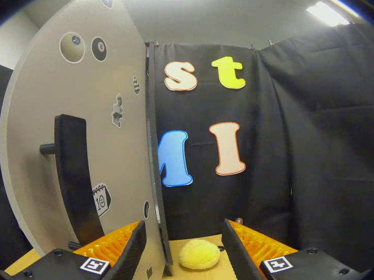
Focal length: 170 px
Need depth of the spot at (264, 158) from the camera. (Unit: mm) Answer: Approximately 764 mm.
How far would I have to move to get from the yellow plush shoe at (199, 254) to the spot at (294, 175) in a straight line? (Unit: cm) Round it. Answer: I get 60 cm.
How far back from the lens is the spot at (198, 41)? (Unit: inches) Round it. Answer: About 40 in from the camera.
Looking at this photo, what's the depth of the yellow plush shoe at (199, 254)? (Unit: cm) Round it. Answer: 46 cm or so.
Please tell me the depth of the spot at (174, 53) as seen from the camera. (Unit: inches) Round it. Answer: Close to 34 in.
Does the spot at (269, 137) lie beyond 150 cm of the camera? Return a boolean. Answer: False
